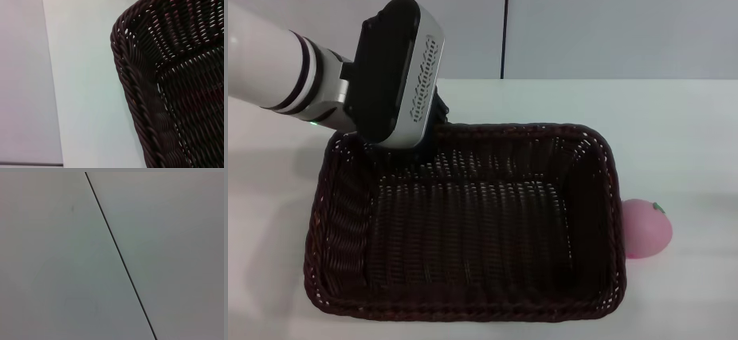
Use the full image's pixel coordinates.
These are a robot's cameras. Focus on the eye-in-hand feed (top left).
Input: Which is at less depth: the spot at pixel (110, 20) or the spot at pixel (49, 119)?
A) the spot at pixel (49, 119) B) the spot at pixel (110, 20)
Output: A
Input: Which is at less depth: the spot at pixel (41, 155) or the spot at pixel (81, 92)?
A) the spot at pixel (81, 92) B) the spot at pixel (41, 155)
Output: B
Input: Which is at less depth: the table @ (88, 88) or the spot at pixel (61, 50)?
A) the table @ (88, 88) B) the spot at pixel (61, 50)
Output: A
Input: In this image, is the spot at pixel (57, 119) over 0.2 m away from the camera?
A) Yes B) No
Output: A
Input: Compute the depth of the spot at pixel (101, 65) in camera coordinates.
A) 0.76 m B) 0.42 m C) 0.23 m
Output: B
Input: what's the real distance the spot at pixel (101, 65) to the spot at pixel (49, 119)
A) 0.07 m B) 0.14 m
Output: B
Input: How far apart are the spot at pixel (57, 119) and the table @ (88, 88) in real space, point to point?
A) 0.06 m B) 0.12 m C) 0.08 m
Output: C
